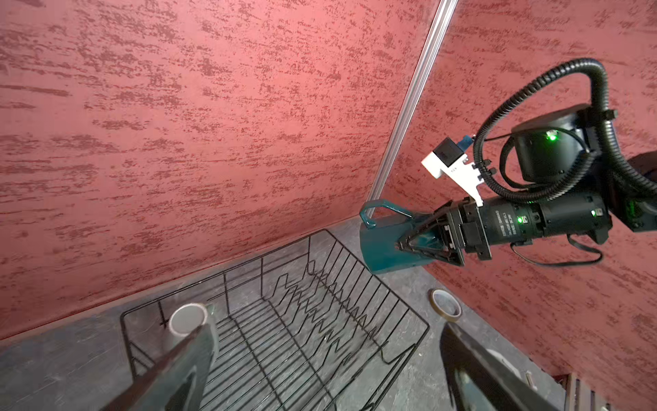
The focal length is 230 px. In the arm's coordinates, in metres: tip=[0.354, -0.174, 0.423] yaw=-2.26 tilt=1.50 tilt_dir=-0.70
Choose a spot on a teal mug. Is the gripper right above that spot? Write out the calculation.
Teal mug: at (376, 249)
Going straight down, the gripper lands: below the image
Offset right in the image: about 0.108 m
Offset up in the image: about 0.206 m
Image right, in the arm's axes = (cos(yaw), sin(yaw)) = (cos(-2.26), sin(-2.26)) = (-0.636, -0.772)
Image up, in the arm's axes = (-sin(yaw), cos(yaw)) = (0.772, -0.636)
Move = offset right * image right + offset up * image up = 0.108 * (-0.636, -0.772) + 0.206 * (0.772, -0.636) = (0.090, -0.214) m
Goal = tip + move = (0.354, -0.174) + (0.090, -0.214) = (0.444, -0.388) m
Distance to move = sqrt(0.090^2 + (-0.214)^2) = 0.232 m
Lined up (within 0.02 m)? 0.232 >= 0.02, so no
